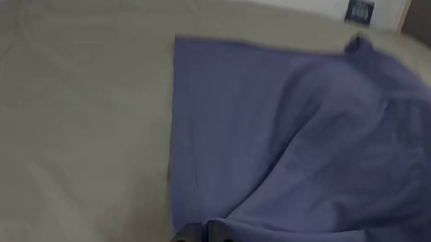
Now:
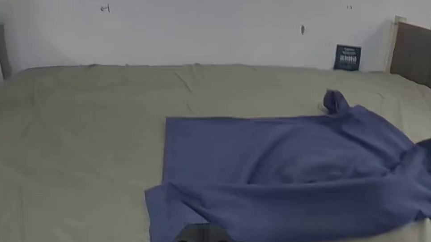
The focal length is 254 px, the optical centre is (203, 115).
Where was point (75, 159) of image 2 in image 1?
[62, 80]
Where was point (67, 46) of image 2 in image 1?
out of view
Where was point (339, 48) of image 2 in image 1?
[353, 0]
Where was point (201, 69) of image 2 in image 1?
[207, 1]
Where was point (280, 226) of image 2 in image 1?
[319, 167]
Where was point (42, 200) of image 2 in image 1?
[17, 128]
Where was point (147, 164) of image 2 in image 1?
[151, 86]
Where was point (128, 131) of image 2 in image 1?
[127, 52]
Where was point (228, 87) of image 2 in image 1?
[238, 18]
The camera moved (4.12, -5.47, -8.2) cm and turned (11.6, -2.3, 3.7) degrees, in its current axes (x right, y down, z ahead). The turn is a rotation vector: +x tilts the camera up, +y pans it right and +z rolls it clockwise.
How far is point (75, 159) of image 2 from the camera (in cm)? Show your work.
Same point in image 1: (62, 80)
Lens distortion: too large to triangulate
Depth ≈ 46.5 cm
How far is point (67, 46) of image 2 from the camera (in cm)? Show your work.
Same point in image 1: out of view, so can't triangulate
Depth ≈ 118.0 cm
